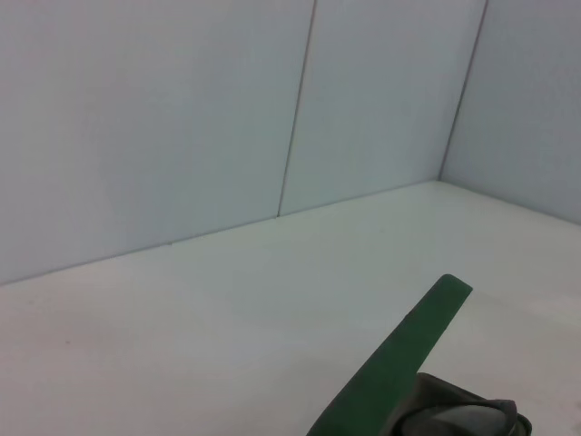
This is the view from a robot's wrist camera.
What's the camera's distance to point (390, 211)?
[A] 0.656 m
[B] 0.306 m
A
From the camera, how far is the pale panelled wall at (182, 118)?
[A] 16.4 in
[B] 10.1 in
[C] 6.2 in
A
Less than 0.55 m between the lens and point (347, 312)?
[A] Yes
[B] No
A
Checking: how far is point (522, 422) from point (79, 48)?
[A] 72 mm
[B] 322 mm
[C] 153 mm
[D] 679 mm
B
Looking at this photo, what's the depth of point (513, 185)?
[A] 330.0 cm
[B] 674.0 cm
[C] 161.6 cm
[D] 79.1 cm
D
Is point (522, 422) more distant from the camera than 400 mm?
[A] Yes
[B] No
B
